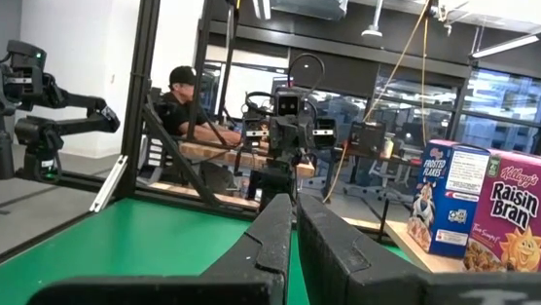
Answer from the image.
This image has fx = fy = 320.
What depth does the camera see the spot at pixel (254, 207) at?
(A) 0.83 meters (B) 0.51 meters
(A) 0.83 meters

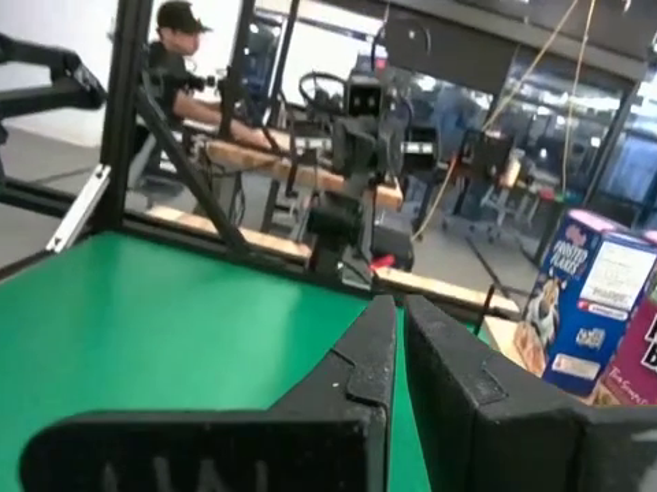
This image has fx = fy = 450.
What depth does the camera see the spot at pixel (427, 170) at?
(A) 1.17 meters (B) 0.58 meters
(B) 0.58 meters

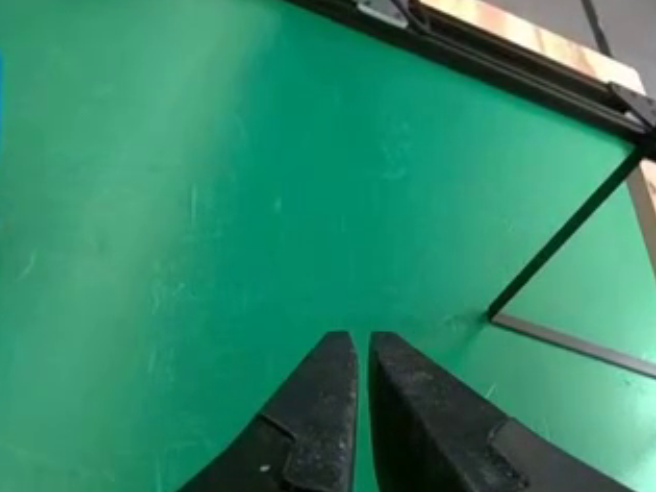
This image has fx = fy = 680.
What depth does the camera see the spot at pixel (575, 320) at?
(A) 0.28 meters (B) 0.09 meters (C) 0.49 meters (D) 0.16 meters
(C) 0.49 meters

